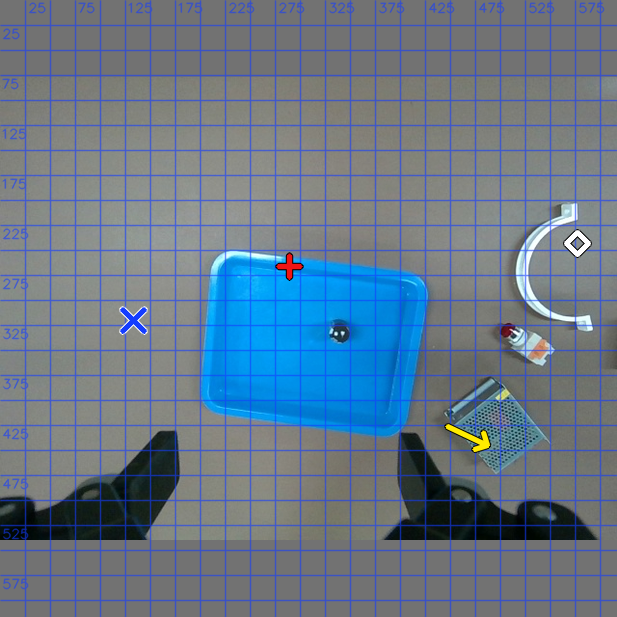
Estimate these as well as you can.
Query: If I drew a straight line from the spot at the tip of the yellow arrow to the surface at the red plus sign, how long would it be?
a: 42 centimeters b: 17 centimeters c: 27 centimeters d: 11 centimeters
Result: a
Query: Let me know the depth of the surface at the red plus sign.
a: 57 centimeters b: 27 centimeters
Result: a
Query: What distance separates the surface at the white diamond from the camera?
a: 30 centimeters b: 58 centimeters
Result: b
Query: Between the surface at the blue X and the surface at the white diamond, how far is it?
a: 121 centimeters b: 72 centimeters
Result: b
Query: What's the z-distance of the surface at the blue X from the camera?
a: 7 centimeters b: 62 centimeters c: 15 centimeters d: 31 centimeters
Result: b
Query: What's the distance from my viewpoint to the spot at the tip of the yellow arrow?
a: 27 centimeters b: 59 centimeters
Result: b
